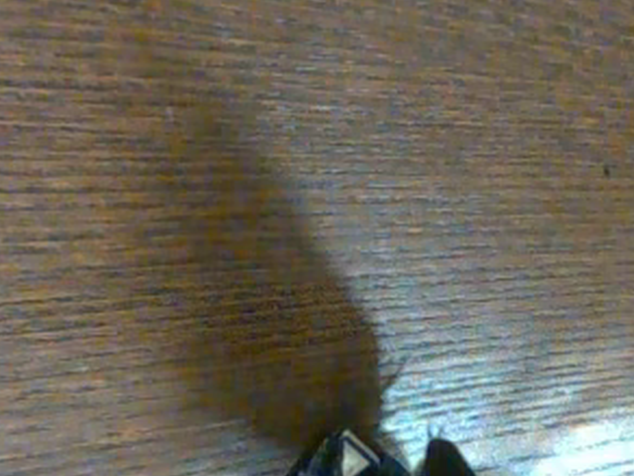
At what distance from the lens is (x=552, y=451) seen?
118 mm

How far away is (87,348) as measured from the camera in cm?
8.7

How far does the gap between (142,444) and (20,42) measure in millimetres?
50

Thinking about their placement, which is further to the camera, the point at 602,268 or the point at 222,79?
the point at 602,268

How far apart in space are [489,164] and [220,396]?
4.8cm

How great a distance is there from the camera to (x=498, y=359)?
0.354 ft

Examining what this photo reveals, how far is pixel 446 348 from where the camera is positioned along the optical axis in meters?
0.104

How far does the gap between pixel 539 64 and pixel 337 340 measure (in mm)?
47

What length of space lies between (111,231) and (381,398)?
45mm

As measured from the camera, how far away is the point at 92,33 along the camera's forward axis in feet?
0.250

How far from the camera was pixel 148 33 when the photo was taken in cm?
7.8

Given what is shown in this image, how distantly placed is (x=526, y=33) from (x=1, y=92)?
0.063m

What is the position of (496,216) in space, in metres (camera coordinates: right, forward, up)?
(0.026, 0.099, 0.003)

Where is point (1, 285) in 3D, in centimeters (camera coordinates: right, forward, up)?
(-3.4, 8.2, -0.5)

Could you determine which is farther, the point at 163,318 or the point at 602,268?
the point at 602,268

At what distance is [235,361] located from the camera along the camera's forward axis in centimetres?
9.4

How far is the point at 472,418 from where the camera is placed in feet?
0.360

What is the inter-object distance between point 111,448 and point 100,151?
0.125 ft

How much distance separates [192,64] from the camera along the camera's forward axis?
80 millimetres

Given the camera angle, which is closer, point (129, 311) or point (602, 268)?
point (129, 311)

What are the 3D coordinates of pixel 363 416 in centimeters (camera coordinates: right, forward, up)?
(0.7, 10.3, -2.6)
